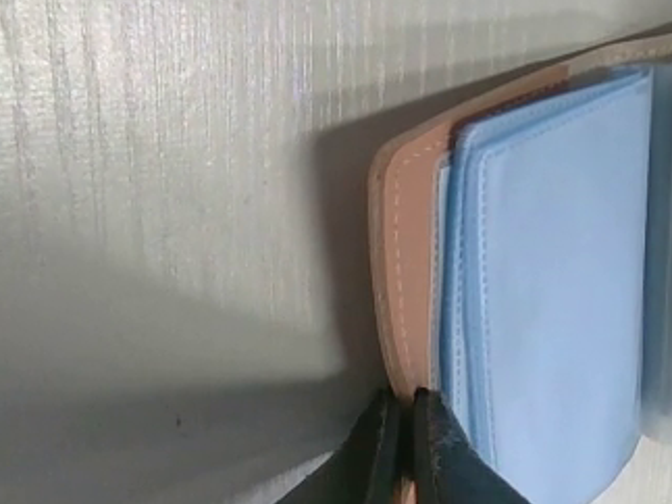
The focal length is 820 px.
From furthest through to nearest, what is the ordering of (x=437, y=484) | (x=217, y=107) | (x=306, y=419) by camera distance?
1. (x=306, y=419)
2. (x=217, y=107)
3. (x=437, y=484)

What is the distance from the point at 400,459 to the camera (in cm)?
11.6

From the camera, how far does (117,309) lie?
113 mm

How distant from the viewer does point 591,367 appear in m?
0.17

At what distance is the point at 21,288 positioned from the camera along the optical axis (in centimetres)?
10.5

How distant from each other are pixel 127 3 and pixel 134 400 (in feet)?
0.17

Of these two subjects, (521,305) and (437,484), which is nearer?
(437,484)

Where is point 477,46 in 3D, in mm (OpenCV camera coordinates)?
(25, -36, 144)

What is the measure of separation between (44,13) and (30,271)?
3.1cm

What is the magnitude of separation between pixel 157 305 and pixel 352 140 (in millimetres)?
40

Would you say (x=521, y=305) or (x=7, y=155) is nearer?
(x=7, y=155)

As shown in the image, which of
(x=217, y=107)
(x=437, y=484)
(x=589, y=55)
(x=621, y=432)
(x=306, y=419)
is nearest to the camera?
(x=437, y=484)

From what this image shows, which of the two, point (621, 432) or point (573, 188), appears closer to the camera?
point (573, 188)

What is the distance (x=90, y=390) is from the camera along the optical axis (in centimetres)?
11.3

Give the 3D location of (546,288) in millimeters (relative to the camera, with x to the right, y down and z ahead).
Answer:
(39, 7, 150)

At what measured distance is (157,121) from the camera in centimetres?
11.1

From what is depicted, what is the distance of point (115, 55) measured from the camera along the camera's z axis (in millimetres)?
106

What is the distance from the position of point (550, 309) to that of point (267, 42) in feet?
0.24

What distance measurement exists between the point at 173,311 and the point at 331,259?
0.092 ft

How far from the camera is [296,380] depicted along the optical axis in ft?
0.44

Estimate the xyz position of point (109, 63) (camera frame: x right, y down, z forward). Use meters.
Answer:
(-0.028, -0.023, 0.105)

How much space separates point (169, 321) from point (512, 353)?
0.208ft

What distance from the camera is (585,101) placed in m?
0.15
